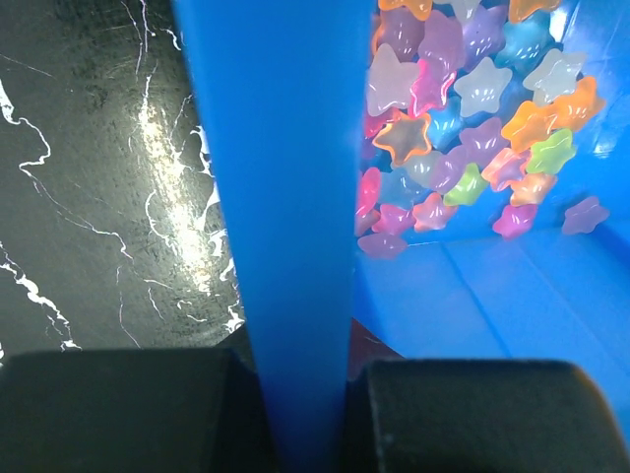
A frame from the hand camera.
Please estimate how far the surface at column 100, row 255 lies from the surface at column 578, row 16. 25.0 cm
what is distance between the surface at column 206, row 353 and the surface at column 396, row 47 13.5 cm
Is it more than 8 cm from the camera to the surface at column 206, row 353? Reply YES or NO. NO
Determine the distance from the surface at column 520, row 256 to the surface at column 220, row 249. 16.3 cm
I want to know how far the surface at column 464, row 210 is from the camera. 18.1 cm
